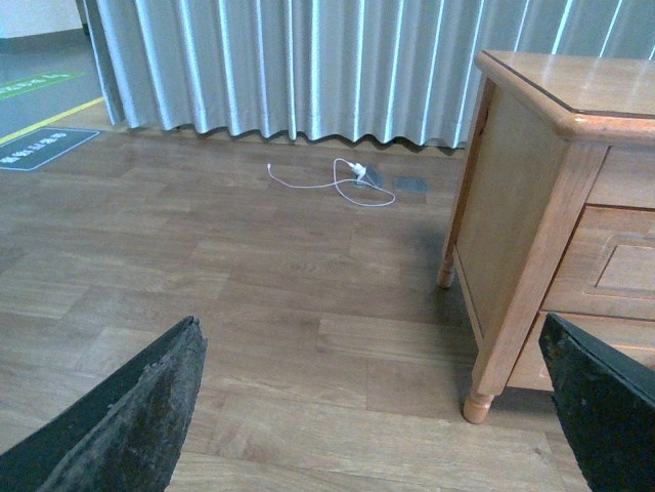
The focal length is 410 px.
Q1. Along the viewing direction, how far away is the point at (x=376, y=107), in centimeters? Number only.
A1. 174.3

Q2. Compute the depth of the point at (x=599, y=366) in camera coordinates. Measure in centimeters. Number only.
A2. 7.9

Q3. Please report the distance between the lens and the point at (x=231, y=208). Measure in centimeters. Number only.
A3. 128.6

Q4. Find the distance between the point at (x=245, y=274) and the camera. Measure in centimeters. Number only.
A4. 101.8

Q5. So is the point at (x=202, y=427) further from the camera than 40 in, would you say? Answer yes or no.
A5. No

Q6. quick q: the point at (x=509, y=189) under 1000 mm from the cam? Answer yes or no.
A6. Yes

